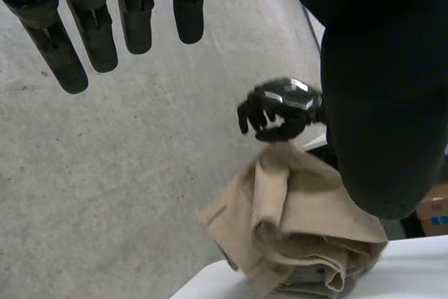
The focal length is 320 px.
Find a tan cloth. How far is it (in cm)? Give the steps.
Location: (296, 227)
Opposite edges: (238, 173), (345, 280)
Size in pixels = √((345 - 238)² + (280 - 173)²) = 151 px
Actual size ≈ 24.1 cm
Depth = focal length × actual size / size in pixels = 320 × 24.1 / 151 = 51.1 cm
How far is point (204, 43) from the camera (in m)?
1.232
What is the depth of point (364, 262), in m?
0.510
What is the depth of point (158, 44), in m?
1.023
